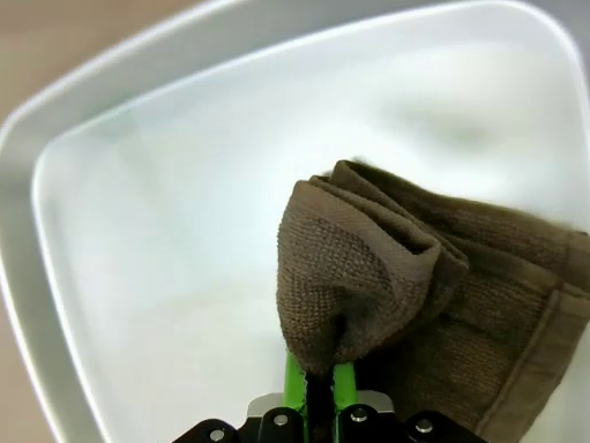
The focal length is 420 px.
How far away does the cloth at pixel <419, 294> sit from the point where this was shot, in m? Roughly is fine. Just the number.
0.11

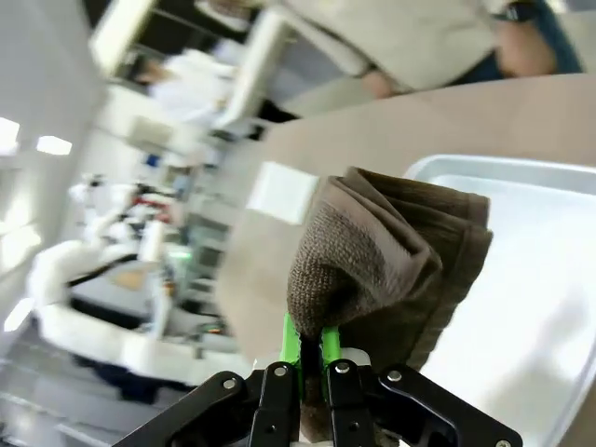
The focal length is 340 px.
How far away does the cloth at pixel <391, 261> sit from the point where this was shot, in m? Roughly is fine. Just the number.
0.11

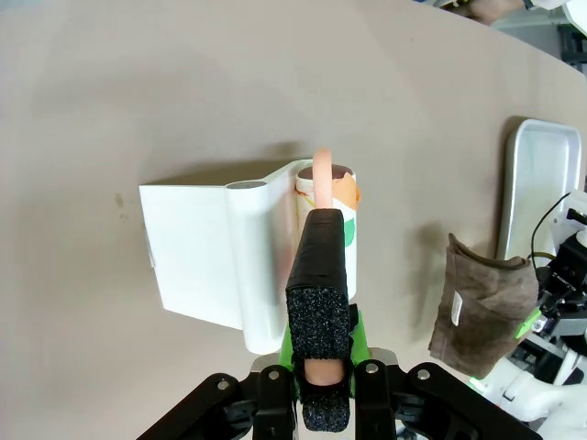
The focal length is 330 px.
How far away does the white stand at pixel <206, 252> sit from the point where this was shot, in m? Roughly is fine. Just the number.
0.21

